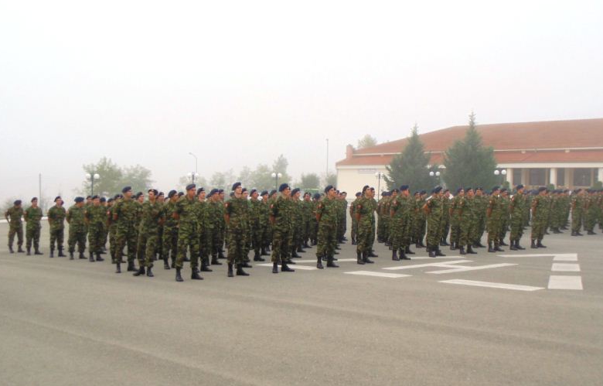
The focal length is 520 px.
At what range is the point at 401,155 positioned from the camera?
191 ft

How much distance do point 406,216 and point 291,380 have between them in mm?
10195

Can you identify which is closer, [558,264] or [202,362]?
[202,362]

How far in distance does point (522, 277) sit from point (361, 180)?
61.1m

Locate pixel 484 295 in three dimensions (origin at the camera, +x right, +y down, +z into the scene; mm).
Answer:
(3166, 1781, 9063)

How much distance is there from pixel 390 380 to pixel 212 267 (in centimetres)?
936

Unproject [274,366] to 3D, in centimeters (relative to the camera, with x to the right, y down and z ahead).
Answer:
(-28, 179, 540)

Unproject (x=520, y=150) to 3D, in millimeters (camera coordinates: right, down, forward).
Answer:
(25676, -4980, 61331)

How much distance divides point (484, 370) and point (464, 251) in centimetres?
1159

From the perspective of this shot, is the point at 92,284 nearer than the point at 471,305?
No

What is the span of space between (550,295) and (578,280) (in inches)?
90.3

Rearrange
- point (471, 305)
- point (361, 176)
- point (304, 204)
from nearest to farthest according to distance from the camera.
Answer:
point (471, 305) < point (304, 204) < point (361, 176)

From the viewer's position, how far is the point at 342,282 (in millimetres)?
10610

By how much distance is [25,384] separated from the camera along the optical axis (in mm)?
5010

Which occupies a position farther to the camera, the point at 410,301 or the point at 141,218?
the point at 141,218

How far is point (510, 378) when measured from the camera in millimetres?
5032

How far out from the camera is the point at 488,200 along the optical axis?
18.0 metres

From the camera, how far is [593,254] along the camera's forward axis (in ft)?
52.9

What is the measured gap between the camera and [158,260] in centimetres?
1552

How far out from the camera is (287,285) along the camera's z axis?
10.4 meters

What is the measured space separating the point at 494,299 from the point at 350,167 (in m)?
64.7

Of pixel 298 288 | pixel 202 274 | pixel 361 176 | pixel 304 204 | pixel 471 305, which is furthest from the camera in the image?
pixel 361 176

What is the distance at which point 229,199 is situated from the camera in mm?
12128
